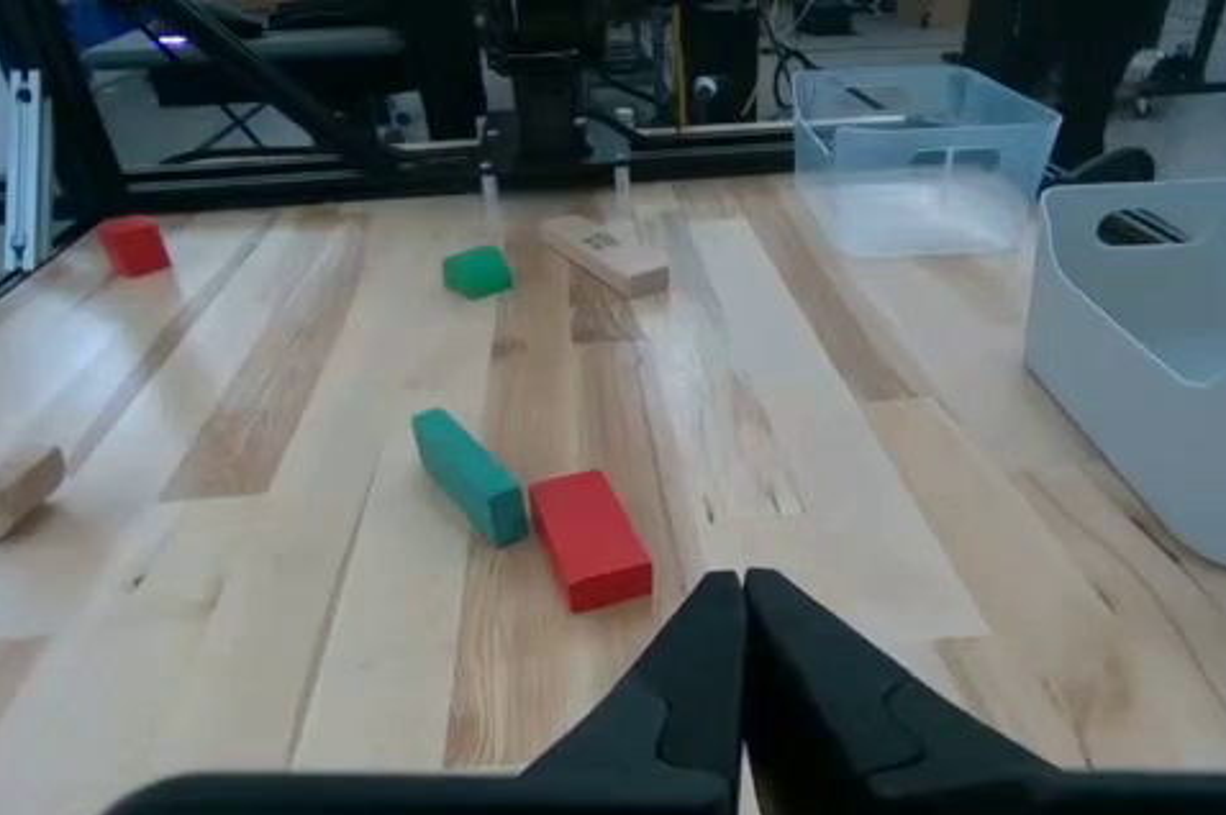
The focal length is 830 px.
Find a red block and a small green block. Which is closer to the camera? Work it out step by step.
Red block: pixel (580, 521), depth ~ 30.5 cm
Small green block: pixel (478, 278), depth ~ 50.7 cm
Compare the depths: 30.5 < 50.7
Closer: red block
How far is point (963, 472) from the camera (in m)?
0.346
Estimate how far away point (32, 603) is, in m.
0.295
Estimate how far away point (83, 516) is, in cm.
33.6
